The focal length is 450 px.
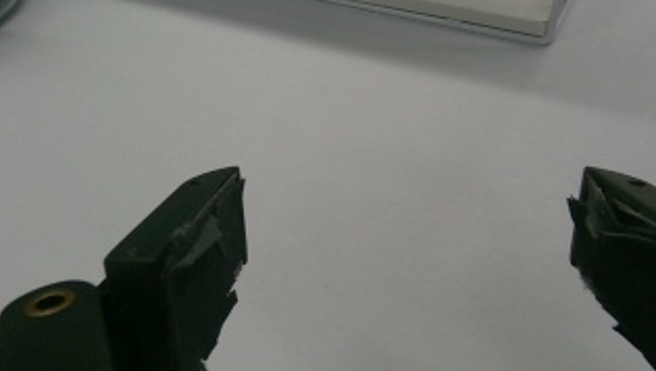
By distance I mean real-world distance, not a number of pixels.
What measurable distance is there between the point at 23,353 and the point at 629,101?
0.257 m

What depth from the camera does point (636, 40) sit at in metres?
0.242

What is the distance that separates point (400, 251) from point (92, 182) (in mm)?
172

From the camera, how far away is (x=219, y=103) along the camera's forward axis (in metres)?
0.278

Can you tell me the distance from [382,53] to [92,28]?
232mm

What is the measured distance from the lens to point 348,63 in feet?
0.911

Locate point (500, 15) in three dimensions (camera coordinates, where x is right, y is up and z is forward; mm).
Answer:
(103, 101, 258)

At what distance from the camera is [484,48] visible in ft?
0.862

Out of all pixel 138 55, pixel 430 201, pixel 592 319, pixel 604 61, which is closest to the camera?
pixel 592 319

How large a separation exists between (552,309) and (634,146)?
95 millimetres

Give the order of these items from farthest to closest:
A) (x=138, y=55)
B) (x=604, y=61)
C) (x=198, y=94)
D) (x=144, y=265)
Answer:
(x=138, y=55), (x=198, y=94), (x=604, y=61), (x=144, y=265)

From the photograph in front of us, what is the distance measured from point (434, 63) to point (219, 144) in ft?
0.436

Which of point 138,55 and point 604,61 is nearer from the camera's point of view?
point 604,61

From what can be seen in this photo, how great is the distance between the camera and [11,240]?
241 millimetres

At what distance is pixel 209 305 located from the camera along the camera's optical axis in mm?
82

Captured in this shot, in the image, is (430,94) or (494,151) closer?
(494,151)

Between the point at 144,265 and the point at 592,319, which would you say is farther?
the point at 592,319

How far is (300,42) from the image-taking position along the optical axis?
30.1 cm

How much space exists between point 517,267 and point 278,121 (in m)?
0.149

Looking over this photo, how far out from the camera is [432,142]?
0.747 ft

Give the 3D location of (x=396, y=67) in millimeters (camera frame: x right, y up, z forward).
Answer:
(42, 71, 268)

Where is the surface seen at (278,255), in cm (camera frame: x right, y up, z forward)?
(-2.2, -3.1, 20.7)

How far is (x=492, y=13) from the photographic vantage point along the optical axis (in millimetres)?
260
